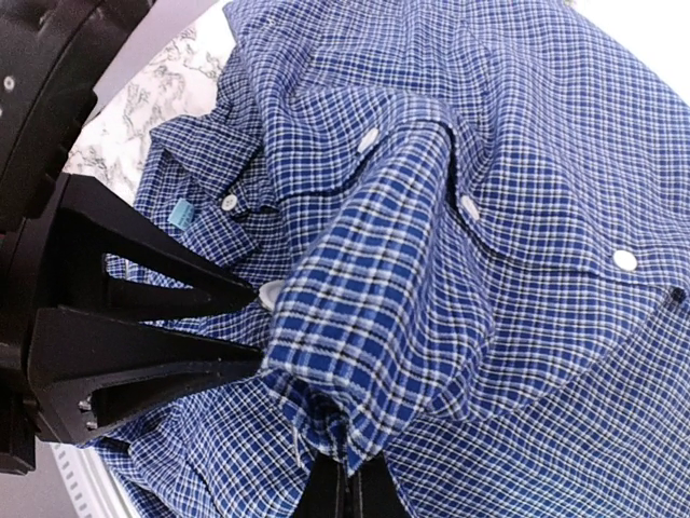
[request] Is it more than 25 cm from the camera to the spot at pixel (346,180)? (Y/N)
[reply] N
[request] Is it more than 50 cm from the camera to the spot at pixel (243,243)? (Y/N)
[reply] N
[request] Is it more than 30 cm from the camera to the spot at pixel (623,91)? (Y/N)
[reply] N
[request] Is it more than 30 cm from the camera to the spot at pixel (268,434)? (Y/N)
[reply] N
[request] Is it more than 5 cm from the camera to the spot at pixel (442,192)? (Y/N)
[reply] Y
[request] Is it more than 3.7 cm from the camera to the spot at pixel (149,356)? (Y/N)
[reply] Y
